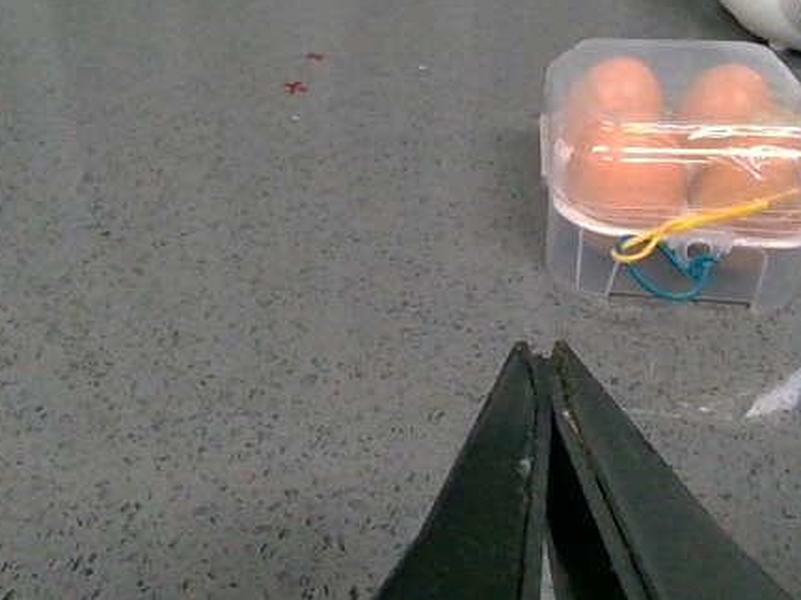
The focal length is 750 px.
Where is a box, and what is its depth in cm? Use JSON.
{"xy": [693, 163], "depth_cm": 24.7}
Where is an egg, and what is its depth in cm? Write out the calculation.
Position in the image: (626, 174)
Edge pixels: (566, 165), (685, 189)
Size in the image = sqrt((685 - 566)^2 + (189 - 165)^2) = 121 px
Actual size ≈ 4.1 cm
Distance = focal length * actual size / size in the image = 750 * 4.1 / 121 = 25.4 cm
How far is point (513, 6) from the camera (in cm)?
56.2
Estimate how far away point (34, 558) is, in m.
0.179
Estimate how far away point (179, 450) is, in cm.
20.8
